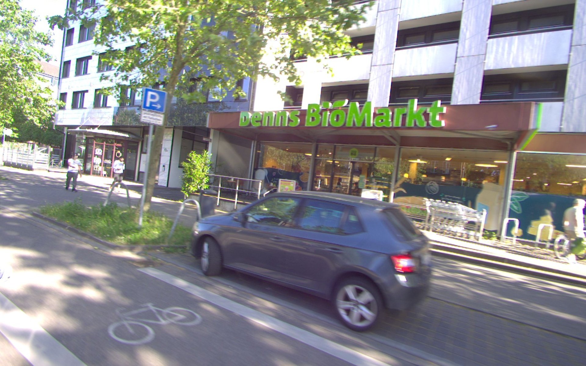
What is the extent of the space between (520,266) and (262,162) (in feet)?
43.1

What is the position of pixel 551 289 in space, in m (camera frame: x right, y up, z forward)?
(5.29, -1.95, 6.21)

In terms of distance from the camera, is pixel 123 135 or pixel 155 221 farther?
pixel 123 135

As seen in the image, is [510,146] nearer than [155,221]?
No

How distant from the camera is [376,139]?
1340 cm

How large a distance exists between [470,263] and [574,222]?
3196 millimetres

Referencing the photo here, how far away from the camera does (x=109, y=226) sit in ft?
21.1

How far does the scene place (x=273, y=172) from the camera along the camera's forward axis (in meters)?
16.3

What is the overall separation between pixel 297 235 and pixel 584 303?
5577mm

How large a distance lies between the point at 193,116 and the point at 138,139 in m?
7.52

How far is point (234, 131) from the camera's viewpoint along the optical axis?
45.8 feet

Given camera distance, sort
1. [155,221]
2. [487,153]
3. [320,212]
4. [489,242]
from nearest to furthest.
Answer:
1. [320,212]
2. [155,221]
3. [489,242]
4. [487,153]

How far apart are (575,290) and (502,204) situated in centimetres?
467

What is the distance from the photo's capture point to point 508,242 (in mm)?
10513

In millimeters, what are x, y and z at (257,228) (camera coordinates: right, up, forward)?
(-526, -505, 4273)

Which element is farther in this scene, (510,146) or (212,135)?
(212,135)

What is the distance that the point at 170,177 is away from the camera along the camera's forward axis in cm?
2217

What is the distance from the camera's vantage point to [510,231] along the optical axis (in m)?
10.7

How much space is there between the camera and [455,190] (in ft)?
38.4

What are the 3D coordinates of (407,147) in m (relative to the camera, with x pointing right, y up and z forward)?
(4.76, 1.77, 12.69)

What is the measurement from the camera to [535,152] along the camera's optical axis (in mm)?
10467

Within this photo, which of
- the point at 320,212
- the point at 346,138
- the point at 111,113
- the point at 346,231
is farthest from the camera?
the point at 111,113

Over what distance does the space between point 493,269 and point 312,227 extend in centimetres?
618
